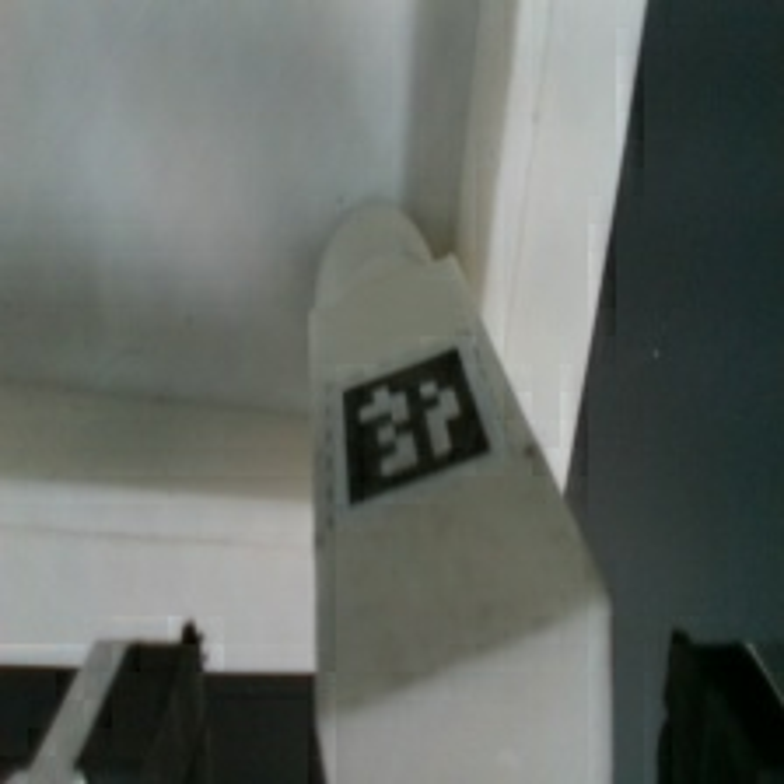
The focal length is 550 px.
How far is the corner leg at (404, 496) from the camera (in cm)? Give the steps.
Real span ≈ 3.3 cm
Edge pixels: (315, 498), (560, 493)
Span in pixels = √((560 - 315)² + (498 - 493)²) = 245 px
Depth = focal length · real span / span in pixels = 550 · 3.3 / 245 = 7.4 cm
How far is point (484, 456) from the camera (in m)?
0.077
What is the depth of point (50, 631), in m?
0.124
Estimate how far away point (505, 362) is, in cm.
12.7
